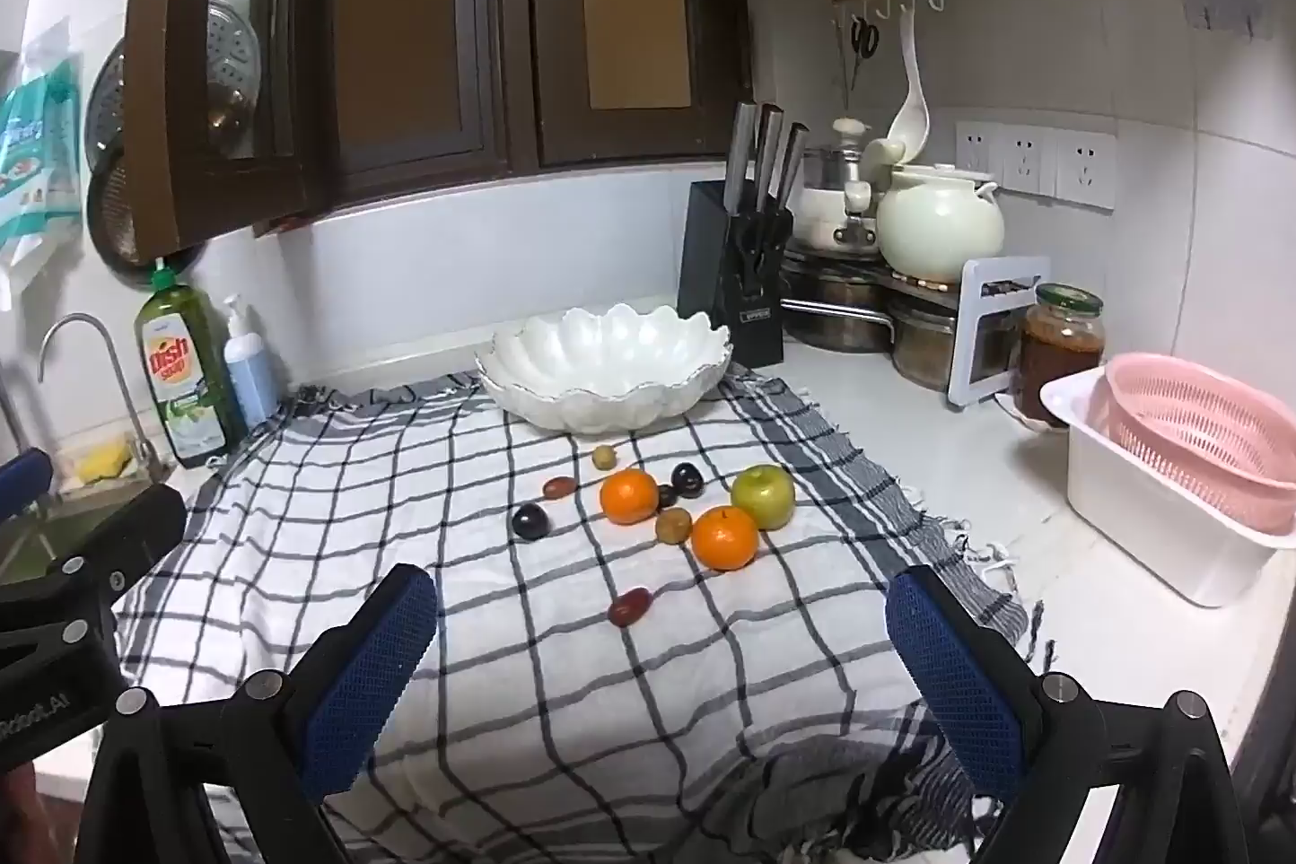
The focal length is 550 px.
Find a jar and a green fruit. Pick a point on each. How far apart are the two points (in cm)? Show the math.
Jar: at (1064, 338), depth ≈ 46.4 cm
Green fruit: at (766, 488), depth ≈ 39.0 cm
Gap in the image plane ≈ 36.9 cm
Depth gap = 46.4 - 39.0 = 7.4 cm
Distance = sqrt(gap in the image plane^2 + depth gap^2) = sqrt(36.9^2 + 7.4^2) = 37.6 cm
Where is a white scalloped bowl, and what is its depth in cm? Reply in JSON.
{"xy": [616, 370], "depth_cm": 68.7}
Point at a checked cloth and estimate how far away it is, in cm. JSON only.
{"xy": [561, 763], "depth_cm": 24.7}
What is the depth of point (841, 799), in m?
0.200
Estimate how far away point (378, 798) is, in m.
0.212
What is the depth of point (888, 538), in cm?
38.2
